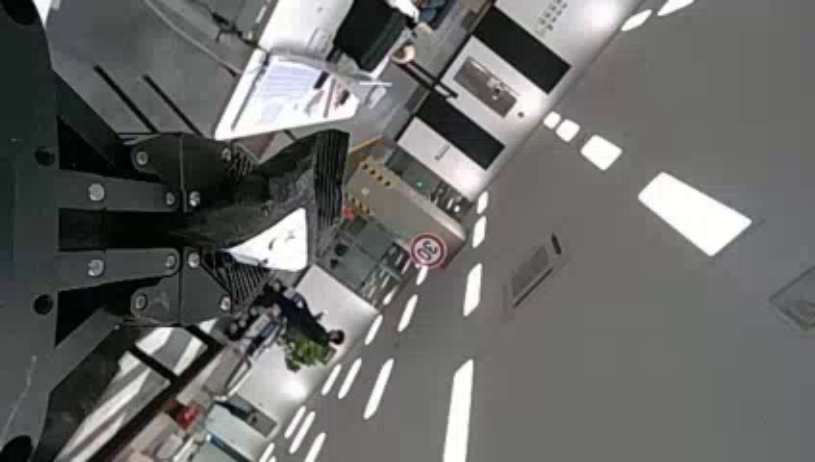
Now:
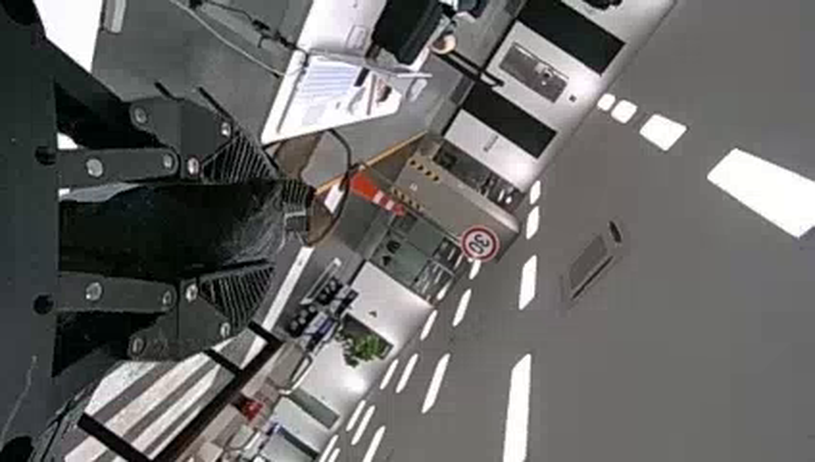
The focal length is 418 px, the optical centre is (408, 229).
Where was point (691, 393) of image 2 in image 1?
[617, 397]
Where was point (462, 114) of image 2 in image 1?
[415, 122]
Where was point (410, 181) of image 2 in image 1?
[361, 185]
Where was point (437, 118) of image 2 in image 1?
[391, 124]
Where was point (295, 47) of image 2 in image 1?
[256, 45]
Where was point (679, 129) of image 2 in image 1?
[615, 151]
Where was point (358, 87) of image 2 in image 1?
[317, 90]
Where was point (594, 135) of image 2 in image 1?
[540, 151]
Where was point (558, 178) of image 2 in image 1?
[504, 189]
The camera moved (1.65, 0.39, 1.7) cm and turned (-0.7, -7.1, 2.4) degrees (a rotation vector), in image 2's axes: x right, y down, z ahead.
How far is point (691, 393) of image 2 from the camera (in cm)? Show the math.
Match in image 1: (617, 397)
Lens distortion: small
Without the rotation = (617, 397) rotated by (0.7, 7.1, -2.4) degrees = (693, 393)
Shift in x = 693 - 691 = 2 px, too small to triangulate
Estimated depth ~ 203.8 cm
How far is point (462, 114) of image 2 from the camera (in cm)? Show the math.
Match in image 1: (415, 122)
Lens distortion: small
Without the rotation = (415, 122) rotated by (0.7, 7.1, -2.4) degrees = (463, 114)
Shift in x = 463 - 462 = 1 px, too small to triangulate
Estimated depth ~ 997.0 cm
